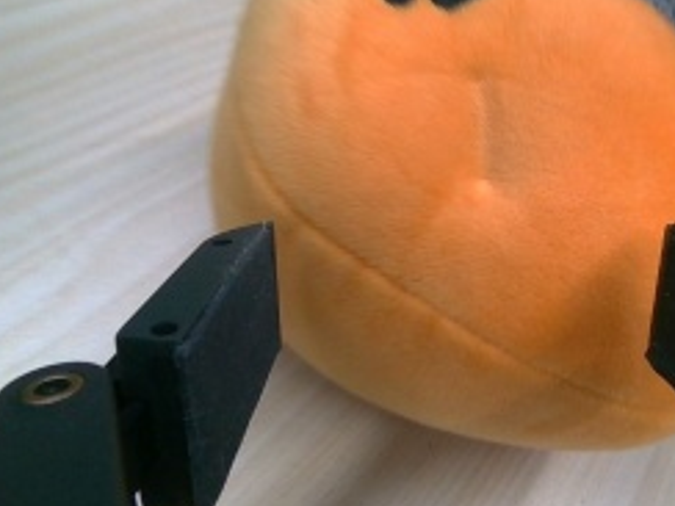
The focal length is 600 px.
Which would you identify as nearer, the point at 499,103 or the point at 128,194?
the point at 499,103

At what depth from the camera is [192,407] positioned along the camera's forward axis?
0.07m

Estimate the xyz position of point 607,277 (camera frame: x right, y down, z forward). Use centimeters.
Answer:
(4.5, 0.4, 9.6)

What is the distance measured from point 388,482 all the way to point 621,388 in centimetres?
7.5

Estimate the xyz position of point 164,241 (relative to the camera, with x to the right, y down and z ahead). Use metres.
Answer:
(-0.049, -0.003, 0.183)

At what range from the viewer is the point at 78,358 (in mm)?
158

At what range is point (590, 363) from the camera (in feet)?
0.33

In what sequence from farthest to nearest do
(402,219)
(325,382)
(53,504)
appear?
(325,382)
(402,219)
(53,504)

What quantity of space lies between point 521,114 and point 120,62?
0.508ft

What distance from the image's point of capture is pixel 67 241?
0.574ft

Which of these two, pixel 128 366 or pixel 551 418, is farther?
pixel 551 418

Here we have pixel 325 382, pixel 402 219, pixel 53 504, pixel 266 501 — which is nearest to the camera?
pixel 53 504

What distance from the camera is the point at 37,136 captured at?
19.3cm

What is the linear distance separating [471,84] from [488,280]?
4.4cm

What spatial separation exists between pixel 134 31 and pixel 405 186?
6.47 inches

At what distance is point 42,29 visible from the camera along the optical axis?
0.22 metres

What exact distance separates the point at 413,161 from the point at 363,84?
21mm

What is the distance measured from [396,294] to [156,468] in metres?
0.06

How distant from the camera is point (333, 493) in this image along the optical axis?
0.504 feet

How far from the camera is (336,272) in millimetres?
111

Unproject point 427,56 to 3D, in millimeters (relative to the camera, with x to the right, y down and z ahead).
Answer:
(18, -40, 120)

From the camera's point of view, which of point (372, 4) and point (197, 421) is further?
point (372, 4)

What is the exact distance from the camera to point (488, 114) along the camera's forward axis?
124 mm
